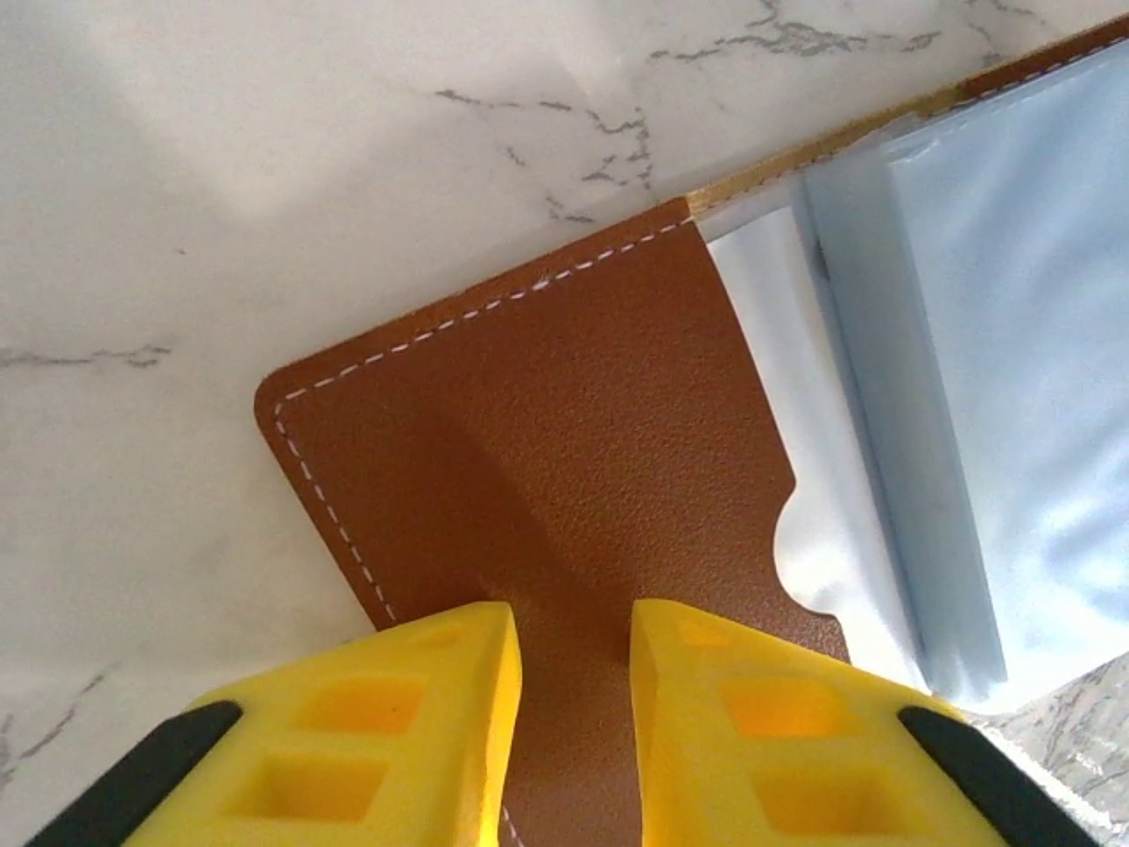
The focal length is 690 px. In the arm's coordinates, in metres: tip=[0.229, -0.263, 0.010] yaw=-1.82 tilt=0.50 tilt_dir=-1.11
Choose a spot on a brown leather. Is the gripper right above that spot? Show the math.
Brown leather: at (551, 442)
Where the gripper would land: (569, 635)
Error right in the image ≈ -0.003 m
Error up in the image ≈ 0.028 m
Image right, in the arm's axes = (cos(yaw), sin(yaw)) = (cos(-1.82), sin(-1.82)) = (-0.247, -0.969)
Image up, in the arm's axes = (-sin(yaw), cos(yaw)) = (0.969, -0.247)
Move = error right · image right + error up · image up = -0.003 · (-0.247, -0.969) + 0.028 · (0.969, -0.247) = (0.028, -0.004) m
New position = tip + move = (0.229, -0.263) + (0.028, -0.004) = (0.257, -0.267) m
Distance to move = √(0.028² + (-0.004)²) = 0.028 m
Lined up (within 0.02 m)? 0.028 ≥ 0.02, so no
